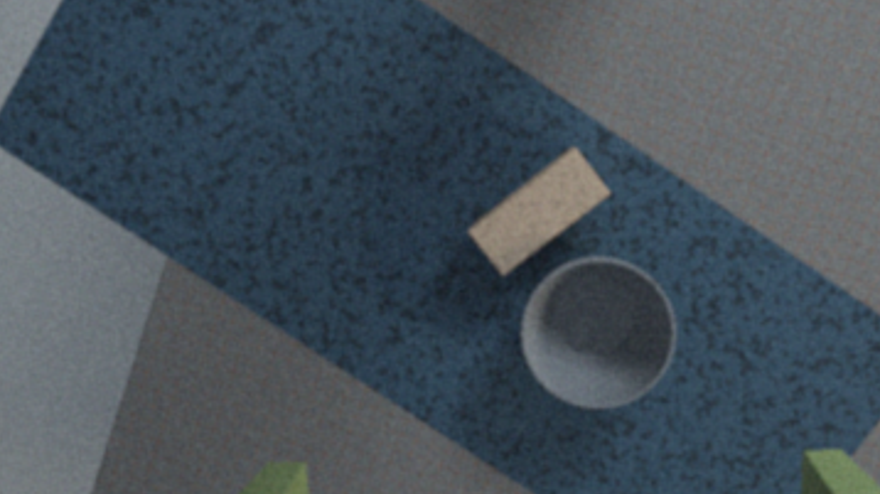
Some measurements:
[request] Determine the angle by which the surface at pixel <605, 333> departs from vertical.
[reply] 90 degrees
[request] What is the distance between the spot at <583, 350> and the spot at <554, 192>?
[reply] 121 millimetres
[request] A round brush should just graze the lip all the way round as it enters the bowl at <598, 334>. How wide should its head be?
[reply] 95 millimetres
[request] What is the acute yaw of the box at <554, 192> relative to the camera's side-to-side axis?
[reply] 39 degrees
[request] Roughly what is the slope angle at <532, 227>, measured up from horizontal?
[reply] 0 degrees
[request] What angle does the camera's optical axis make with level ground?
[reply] 79 degrees
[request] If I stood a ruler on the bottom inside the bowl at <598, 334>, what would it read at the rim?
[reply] 48 millimetres
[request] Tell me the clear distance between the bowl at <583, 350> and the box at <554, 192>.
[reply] 18 millimetres
